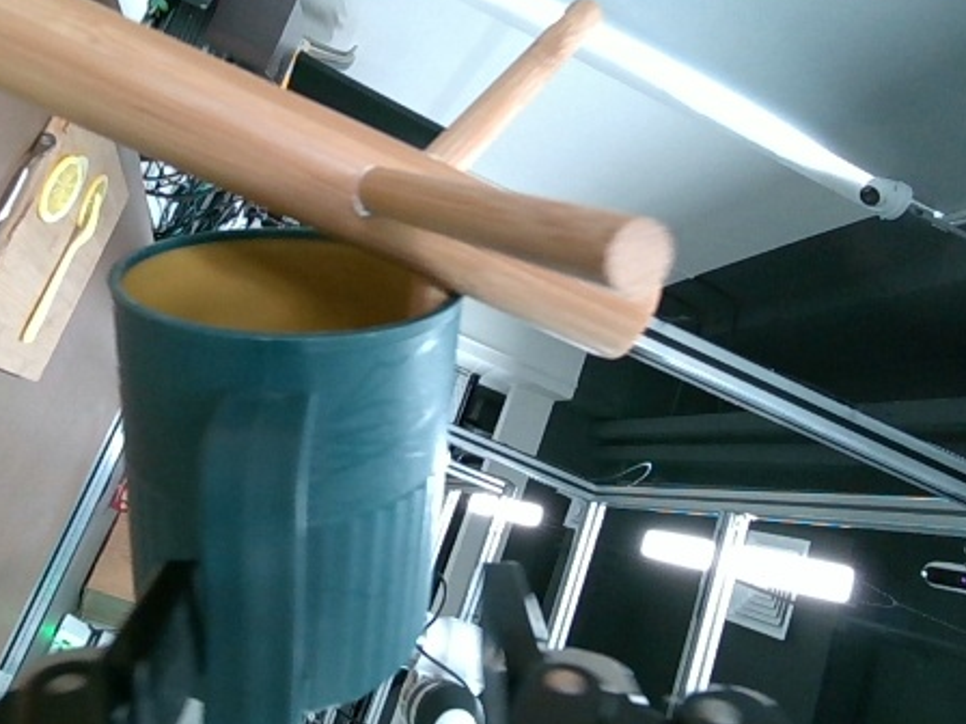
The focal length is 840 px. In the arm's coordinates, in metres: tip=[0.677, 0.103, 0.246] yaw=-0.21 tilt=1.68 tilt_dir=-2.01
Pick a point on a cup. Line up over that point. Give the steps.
Cup: pixel (281, 472)
Going straight down, the gripper lands at: (187, 547)
Gap right in the picture ≈ 0.025 m
Gap up in the picture ≈ 0.004 m
Picture right, in the arm's axes = (cos(yaw), sin(yaw)) = (cos(-0.21), sin(-0.21)) = (0.978, -0.208)
Picture up, in the arm's axes = (-sin(yaw), cos(yaw)) = (0.208, 0.978)
Move = gap right × picture right + gap up × picture up = 0.025 × (0.978, -0.208) + 0.004 × (0.208, 0.978) = (0.025, -0.001) m
New position = tip + move = (0.677, 0.103) + (0.025, -0.001) = (0.702, 0.102) m
Length of the move = √(0.025² + (-0.001)²) = 0.025 m
Lined up already (within 0.02 m)? 0.025 ≥ 0.02, so no
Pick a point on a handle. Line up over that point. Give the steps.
Handle: pixel (249, 561)
Going straight down, the gripper lands at: (187, 547)
Gap right in the picture ≈ 0.009 m
Gap up in the picture ≈ 0.010 m
Picture right, in the arm's axes = (cos(yaw), sin(yaw)) = (cos(-0.21), sin(-0.21)) = (0.978, -0.208)
Picture up, in the arm's axes = (-sin(yaw), cos(yaw)) = (0.208, 0.978)
Move = gap right × picture right + gap up × picture up = 0.009 × (0.978, -0.208) + 0.010 × (0.208, 0.978) = (0.011, 0.008) m
New position = tip + move = (0.677, 0.103) + (0.011, 0.008) = (0.688, 0.111) m
Length of the move = √(0.011² + 0.008²) = 0.014 m
Lined up already (within 0.02 m)? 0.014 < 0.02, so yes
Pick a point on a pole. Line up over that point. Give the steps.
Pole: pixel (130, 44)
Going straight down, the gripper lands at: (187, 547)
Gap right in the picture ≈ 0.078 m (measured in the arm's xy plane; from this camera angle, the point appears left of the landing spot)
Gap up in the picture ≈ -0.035 m (measured in the arm's xy plane; from this camera angle, the point appears above the landing spot)
Picture right, in the arm's axes = (cos(yaw), sin(yaw)) = (cos(-0.21), sin(-0.21)) = (0.978, -0.208)
Picture up, in the arm's axes = (-sin(yaw), cos(yaw)) = (0.208, 0.978)
Move = gap right × picture right + gap up × picture up = 0.078 × (0.978, -0.208) + (-0.035) × (0.208, 0.978) = (0.069, -0.050) m
New position = tip + move = (0.677, 0.103) + (0.069, -0.050) = (0.746, 0.053) m
Length of the move = √(0.069² + (-0.050)²) = 0.085 m
Lined up already (within 0.02 m)? 0.085 ≥ 0.02, so no
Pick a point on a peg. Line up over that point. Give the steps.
Peg: pixel (507, 218)
Going straight down, the gripper lands at: (187, 547)
Gap right in the picture ≈ 0.083 m
Gap up in the picture ≈ 0.001 m
Picture right, in the arm's axes = (cos(yaw), sin(yaw)) = (cos(-0.21), sin(-0.21)) = (0.978, -0.208)
Picture up, in the arm's axes = (-sin(yaw), cos(yaw)) = (0.208, 0.978)
Move = gap right × picture right + gap up × picture up = 0.083 × (0.978, -0.208) + 0.001 × (0.208, 0.978) = (0.081, -0.016) m
New position = tip + move = (0.677, 0.103) + (0.081, -0.016) = (0.758, 0.087) m
Length of the move = √(0.081² + (-0.016)²) = 0.083 m
Lined up already (within 0.02 m)? 0.083 ≥ 0.02, so no
